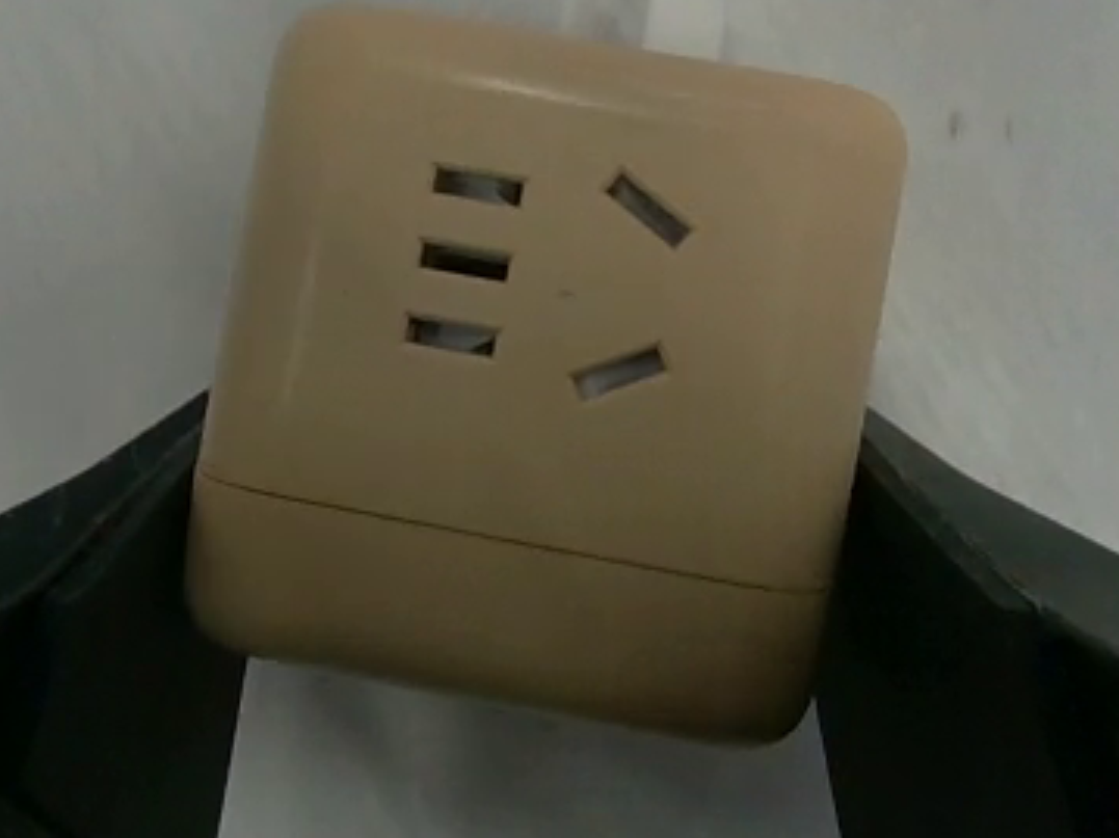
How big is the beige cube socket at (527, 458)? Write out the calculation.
Real size: about 5.6 cm
Edge pixels: (483, 696), (604, 44)
Size in the image = sqrt((604 - 483)^2 + (696 - 44)^2) = 663 px
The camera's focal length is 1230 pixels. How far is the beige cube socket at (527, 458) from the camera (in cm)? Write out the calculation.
Depth = focal length * real size / size in the image = 1230 * 5.6 / 663 = 10.4 cm
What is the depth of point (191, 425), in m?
0.12
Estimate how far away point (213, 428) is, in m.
0.10
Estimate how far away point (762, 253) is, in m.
0.10
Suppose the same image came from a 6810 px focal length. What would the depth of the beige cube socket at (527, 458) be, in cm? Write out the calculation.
Depth = focal length * real size / size in the image = 6810 * 5.6 / 663 = 57.5 cm
